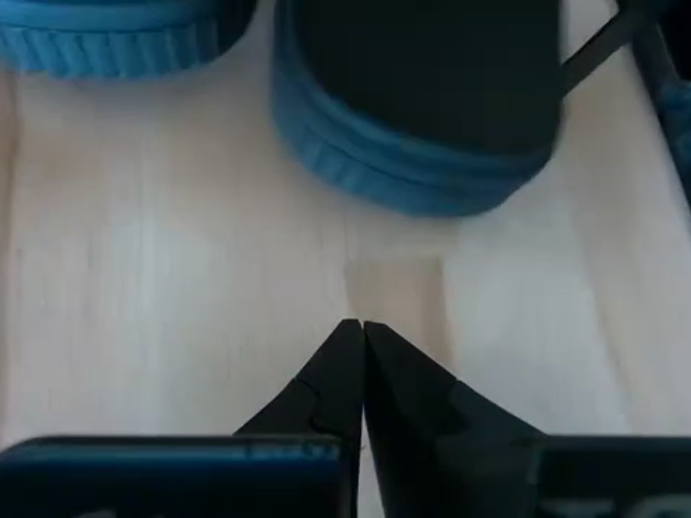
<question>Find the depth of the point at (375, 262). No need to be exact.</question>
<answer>Its depth is about 14 centimetres.</answer>
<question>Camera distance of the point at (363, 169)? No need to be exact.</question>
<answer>Looks like 12 centimetres.</answer>
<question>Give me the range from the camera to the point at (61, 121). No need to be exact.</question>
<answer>Estimated at 12 centimetres.</answer>
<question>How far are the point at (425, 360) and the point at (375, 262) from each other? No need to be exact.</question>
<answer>~6 centimetres</answer>
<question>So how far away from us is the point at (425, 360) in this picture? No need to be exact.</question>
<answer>About 8 centimetres.</answer>
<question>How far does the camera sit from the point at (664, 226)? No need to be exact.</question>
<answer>Looks like 17 centimetres.</answer>
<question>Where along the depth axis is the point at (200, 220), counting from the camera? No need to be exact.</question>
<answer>Approximately 13 centimetres.</answer>
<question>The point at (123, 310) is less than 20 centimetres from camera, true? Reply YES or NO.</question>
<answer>YES</answer>
